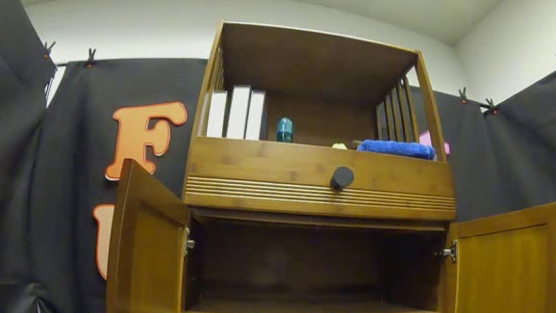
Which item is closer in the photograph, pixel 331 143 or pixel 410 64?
pixel 410 64

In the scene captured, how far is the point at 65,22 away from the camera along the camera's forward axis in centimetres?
185.1

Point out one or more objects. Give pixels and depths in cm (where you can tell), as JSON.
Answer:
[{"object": "shoe cabinet", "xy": [320, 228]}, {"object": "dark round knob", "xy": [341, 176], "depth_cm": 54.0}, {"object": "folded blue cloth", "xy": [394, 147], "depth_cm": 65.9}]

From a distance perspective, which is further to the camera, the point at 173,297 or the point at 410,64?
the point at 410,64

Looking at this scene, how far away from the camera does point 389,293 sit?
0.76 m

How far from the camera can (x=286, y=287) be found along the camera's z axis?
80.3 cm

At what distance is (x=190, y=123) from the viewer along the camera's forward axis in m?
1.07

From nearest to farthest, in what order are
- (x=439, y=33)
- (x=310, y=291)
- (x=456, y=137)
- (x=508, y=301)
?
(x=508, y=301)
(x=310, y=291)
(x=456, y=137)
(x=439, y=33)

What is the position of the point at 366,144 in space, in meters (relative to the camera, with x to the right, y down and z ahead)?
(0.199, -0.033, 0.676)

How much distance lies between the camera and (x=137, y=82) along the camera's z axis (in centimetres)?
114.0

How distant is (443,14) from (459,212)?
2.50 metres

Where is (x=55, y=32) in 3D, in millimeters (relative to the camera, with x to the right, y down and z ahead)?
(-1755, -1210, 1801)

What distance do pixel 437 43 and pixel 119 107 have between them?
9.719 feet

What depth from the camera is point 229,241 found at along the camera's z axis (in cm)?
84.3

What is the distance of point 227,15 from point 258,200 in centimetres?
218.0

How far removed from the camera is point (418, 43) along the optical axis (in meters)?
2.59

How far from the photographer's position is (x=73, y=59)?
1.20 metres

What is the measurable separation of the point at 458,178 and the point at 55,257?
158.9 cm
